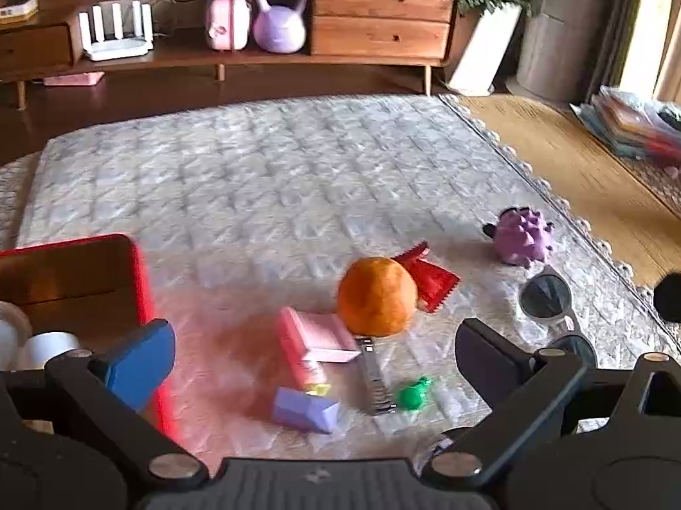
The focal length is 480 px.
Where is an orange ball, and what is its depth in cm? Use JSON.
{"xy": [376, 302], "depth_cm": 29.8}
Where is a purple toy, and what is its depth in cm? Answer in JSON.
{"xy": [522, 237], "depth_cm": 36.2}
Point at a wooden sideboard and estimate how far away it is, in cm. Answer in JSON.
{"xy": [386, 15], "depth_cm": 156.4}
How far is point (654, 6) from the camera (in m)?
1.31
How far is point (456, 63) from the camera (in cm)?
177.0
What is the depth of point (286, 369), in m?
0.30
